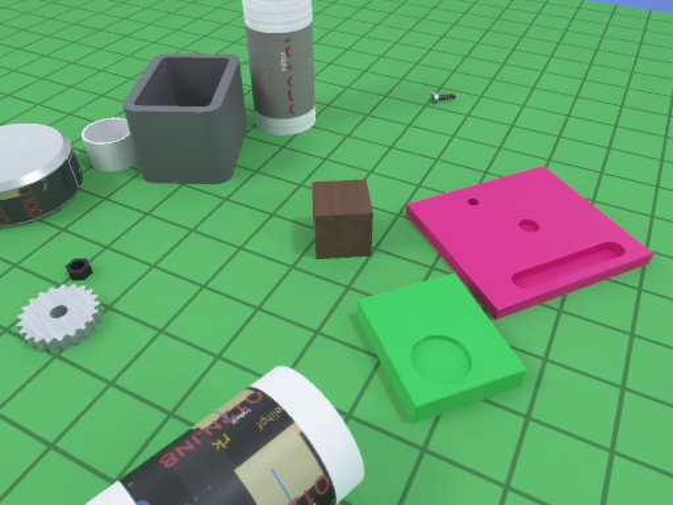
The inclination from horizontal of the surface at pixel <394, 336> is 0 degrees.
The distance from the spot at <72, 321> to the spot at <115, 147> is 15.9 cm.
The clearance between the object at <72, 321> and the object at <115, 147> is 12.8 cm.
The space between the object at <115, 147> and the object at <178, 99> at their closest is 0.8 cm.
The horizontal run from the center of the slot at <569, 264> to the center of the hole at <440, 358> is 11.5 cm.
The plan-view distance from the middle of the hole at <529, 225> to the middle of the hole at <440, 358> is 13.2 cm.
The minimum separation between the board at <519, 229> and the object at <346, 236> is 3.0 cm.
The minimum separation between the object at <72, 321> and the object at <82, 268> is 1.1 cm.
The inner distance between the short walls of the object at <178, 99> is 7.8 cm.
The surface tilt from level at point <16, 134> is 0 degrees.
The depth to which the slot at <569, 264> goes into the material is 0.7 cm.
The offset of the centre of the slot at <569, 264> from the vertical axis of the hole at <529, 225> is 3.9 cm.
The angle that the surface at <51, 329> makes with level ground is 0 degrees.
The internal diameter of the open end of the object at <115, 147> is 3.5 cm.
